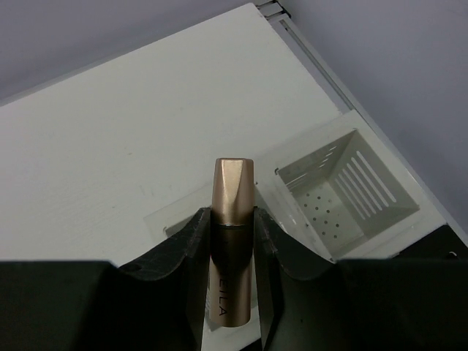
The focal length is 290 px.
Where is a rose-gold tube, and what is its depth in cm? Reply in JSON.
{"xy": [232, 202], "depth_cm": 13.9}
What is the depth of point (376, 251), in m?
0.190
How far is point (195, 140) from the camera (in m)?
0.374
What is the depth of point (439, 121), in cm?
32.7
